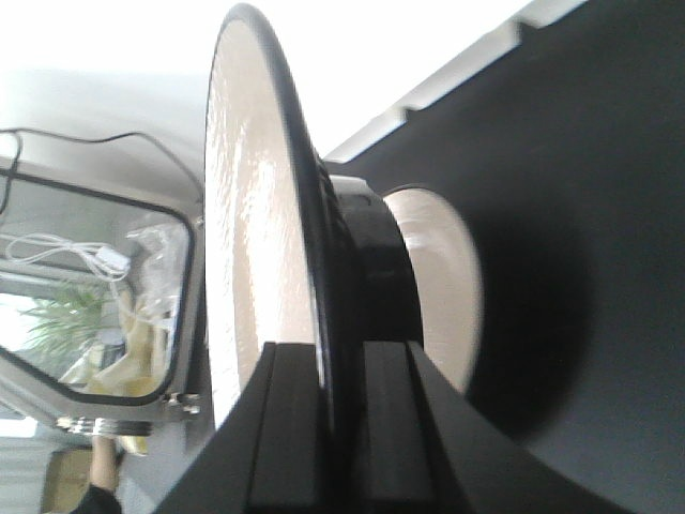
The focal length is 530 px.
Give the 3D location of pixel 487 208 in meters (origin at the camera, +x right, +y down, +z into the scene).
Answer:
(0.120, -0.026, 0.439)

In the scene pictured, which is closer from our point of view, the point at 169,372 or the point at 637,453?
the point at 637,453

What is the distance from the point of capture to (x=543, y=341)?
36.1 cm

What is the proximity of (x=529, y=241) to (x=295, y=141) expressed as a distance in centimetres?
31.2

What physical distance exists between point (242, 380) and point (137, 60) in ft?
2.08

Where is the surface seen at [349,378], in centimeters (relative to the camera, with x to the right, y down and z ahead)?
(0.1, 2.5, 9.6)

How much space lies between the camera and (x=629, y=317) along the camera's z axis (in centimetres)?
31.1

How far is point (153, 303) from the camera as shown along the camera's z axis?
3.418 ft

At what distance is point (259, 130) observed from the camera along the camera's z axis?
0.685 ft

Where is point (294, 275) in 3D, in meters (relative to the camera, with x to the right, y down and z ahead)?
(-0.019, 0.015, 0.218)

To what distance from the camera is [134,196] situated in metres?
1.04

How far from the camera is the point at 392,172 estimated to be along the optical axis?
58.0 cm

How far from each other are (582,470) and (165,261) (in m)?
0.90

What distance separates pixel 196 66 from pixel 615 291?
1.983 feet

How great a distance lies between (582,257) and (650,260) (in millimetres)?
45

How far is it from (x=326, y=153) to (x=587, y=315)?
416mm

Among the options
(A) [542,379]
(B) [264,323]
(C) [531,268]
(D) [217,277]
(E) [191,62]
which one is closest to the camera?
(B) [264,323]

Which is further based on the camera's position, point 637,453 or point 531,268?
point 531,268

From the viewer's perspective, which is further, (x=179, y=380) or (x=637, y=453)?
(x=179, y=380)

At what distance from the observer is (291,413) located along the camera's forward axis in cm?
8.6

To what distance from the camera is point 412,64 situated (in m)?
0.48

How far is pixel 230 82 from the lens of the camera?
0.21 metres

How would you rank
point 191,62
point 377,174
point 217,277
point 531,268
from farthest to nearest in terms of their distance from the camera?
point 191,62 > point 377,174 > point 531,268 > point 217,277
